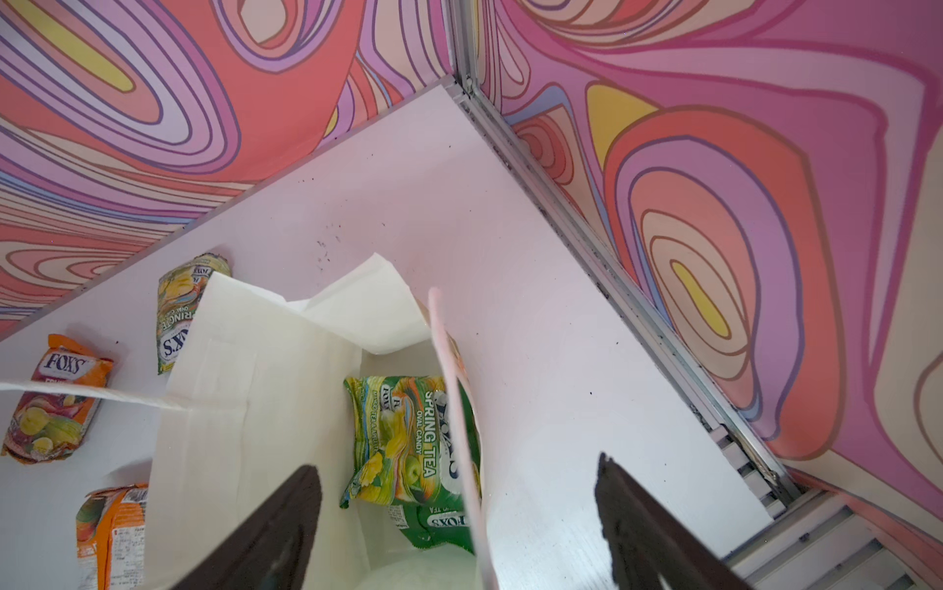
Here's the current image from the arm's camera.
Measure the sideways offset of the green packet located at (404, 478) from the jaws. I need it in cm. No need to be exact. 5 to the left
What's the z-distance of the green packet located at (404, 478) from the camera? I need it in cm. No need to be exact. 33
